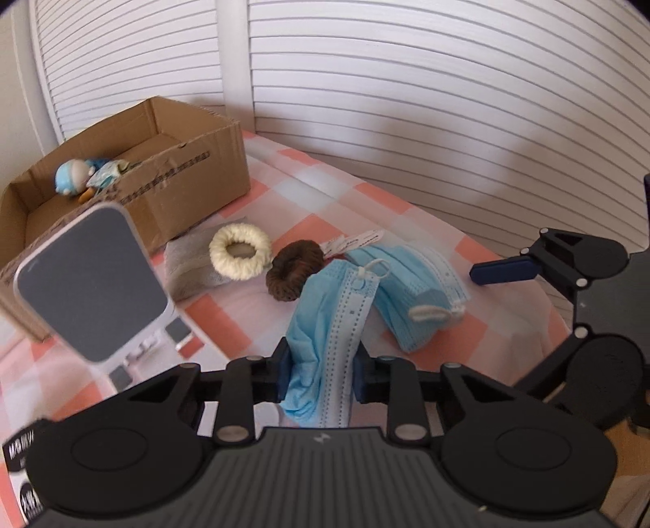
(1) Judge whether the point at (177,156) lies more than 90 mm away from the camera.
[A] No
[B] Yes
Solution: B
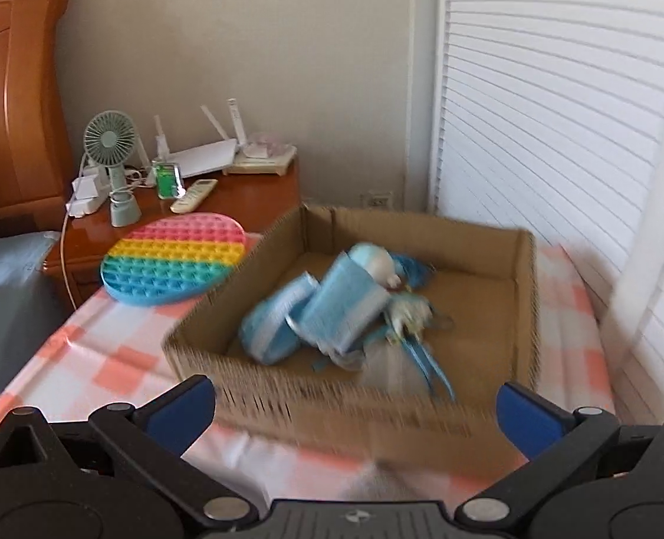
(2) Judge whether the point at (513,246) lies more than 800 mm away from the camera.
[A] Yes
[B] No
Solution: B
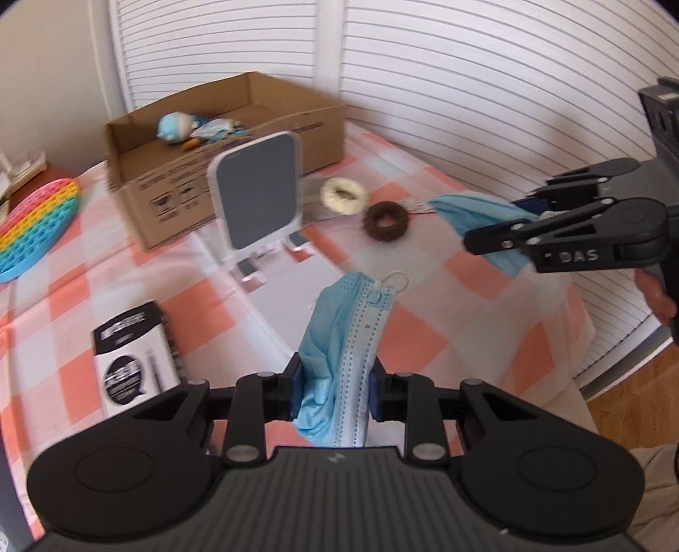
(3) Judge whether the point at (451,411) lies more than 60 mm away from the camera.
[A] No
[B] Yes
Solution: B
